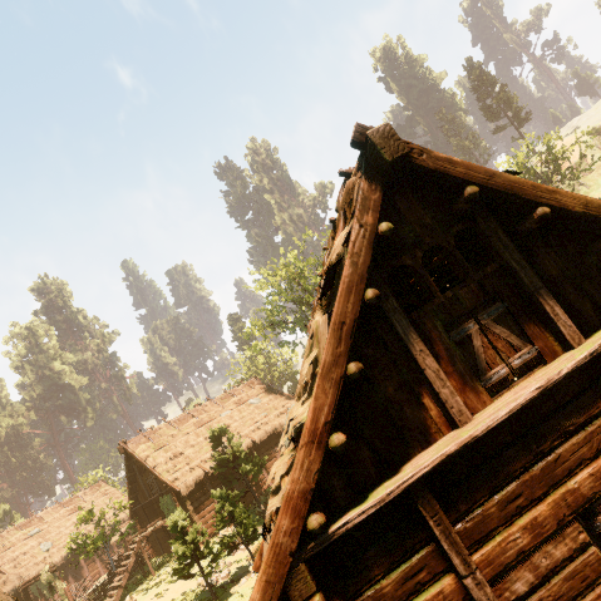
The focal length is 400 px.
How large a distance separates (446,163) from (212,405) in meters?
30.4

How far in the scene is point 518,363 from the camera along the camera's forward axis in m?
5.66

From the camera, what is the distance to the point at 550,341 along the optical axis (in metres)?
5.74

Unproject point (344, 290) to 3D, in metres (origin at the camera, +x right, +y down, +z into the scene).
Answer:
(0.60, -0.13, 5.29)

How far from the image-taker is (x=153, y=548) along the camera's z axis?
2915cm

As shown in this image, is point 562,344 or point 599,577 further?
point 562,344

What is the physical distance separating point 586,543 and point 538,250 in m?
4.00

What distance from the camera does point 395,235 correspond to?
20.1 ft

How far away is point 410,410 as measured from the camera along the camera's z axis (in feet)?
17.9

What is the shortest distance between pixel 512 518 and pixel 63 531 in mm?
44895

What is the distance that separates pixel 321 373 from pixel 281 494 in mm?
1575

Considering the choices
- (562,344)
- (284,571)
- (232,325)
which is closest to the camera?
(284,571)

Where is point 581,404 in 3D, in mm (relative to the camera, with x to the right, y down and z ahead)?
(3758, 1387, 5190)

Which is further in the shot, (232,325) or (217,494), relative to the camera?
(232,325)

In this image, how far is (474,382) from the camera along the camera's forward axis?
5.58 m

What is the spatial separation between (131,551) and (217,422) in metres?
9.54

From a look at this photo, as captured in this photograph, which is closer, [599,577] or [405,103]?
[599,577]

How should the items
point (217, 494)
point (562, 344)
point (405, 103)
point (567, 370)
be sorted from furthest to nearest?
1. point (405, 103)
2. point (217, 494)
3. point (562, 344)
4. point (567, 370)

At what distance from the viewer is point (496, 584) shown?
466cm

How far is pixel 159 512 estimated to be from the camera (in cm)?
2706

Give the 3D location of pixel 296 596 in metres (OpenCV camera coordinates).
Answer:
(-0.03, 3.27, 4.45)

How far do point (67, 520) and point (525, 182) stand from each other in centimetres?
4765

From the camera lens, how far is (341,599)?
15.1ft
